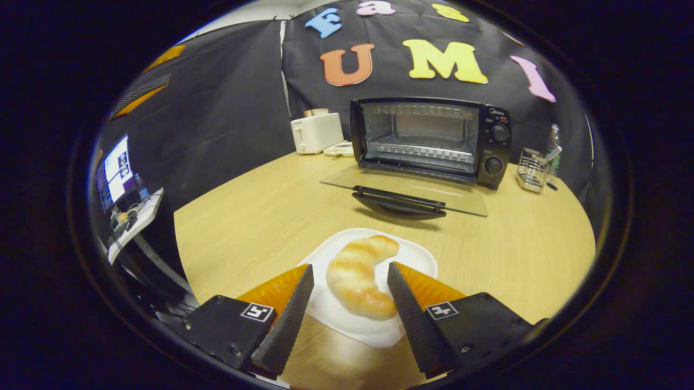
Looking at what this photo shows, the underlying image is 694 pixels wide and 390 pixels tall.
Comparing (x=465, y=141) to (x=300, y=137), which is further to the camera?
(x=300, y=137)

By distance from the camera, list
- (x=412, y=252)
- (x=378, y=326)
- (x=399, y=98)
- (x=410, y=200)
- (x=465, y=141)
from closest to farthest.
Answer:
(x=378, y=326) < (x=412, y=252) < (x=410, y=200) < (x=399, y=98) < (x=465, y=141)

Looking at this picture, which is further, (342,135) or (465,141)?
(342,135)

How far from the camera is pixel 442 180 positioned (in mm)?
354

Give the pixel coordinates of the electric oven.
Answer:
(430, 138)

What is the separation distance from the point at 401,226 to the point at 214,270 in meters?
0.30

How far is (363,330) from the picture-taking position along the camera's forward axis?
106 mm

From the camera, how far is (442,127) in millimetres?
468

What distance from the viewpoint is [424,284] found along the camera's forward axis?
0.10m

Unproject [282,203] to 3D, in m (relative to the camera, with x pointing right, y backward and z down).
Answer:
(-0.144, -0.363, 0.012)

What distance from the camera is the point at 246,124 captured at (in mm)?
723

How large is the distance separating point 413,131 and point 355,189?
1.370ft

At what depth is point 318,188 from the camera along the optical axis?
406 mm

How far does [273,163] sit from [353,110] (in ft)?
1.60

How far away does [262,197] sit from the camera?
40.8 cm

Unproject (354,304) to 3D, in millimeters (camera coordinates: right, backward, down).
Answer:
(5, -115, 95)

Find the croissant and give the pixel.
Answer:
(358, 273)

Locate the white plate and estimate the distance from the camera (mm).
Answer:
(417,257), 176 mm

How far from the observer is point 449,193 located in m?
0.30

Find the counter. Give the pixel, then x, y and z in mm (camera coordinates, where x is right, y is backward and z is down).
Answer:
(244, 216), at (-228, -332, 45)

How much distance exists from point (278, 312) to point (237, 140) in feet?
3.21
